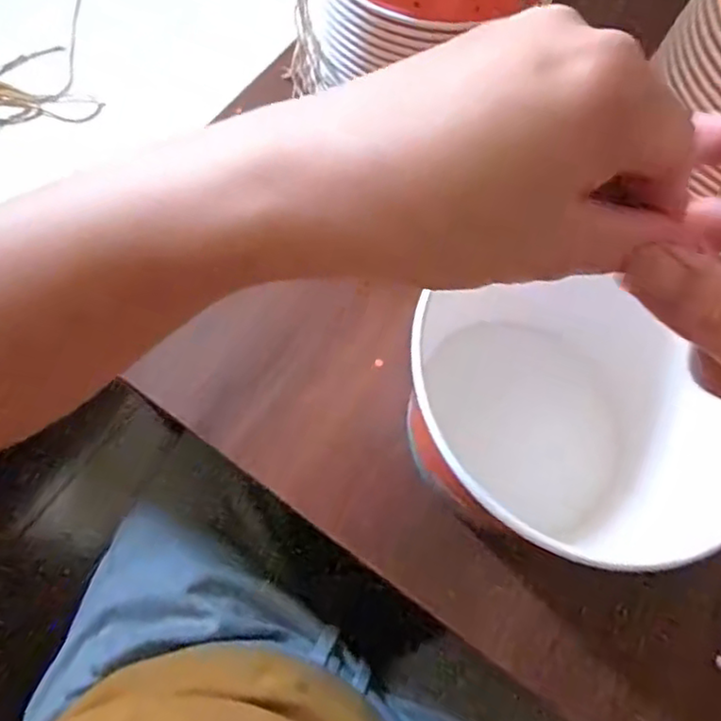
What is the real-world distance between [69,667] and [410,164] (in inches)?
21.76

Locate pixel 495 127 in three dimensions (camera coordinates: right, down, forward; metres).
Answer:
(0.031, -0.053, 0.139)

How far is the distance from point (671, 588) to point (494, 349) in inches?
7.70

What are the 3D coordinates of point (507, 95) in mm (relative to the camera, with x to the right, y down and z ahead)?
(33, -60, 138)

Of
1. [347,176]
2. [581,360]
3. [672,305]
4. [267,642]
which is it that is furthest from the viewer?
[267,642]

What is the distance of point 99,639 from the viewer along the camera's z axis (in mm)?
552

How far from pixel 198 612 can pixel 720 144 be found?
1.654ft

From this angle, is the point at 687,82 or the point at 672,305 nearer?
the point at 672,305

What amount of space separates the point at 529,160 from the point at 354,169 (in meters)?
0.040

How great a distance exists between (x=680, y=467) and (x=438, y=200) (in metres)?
0.292

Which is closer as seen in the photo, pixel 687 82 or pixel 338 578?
pixel 687 82

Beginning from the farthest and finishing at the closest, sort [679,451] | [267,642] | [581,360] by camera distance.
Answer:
[267,642], [581,360], [679,451]

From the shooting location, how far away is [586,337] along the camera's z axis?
0.408 meters

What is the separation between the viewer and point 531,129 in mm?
138

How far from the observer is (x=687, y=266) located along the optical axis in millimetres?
173

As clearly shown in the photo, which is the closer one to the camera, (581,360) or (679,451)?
(679,451)

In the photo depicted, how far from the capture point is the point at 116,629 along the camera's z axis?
0.552m

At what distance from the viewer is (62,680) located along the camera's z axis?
54.9 cm

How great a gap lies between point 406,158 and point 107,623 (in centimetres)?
53.1

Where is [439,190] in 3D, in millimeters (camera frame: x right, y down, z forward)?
(18, -40, 143)

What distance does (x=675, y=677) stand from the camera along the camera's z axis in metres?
0.450

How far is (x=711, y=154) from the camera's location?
191mm

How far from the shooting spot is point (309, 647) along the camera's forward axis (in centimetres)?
55.3
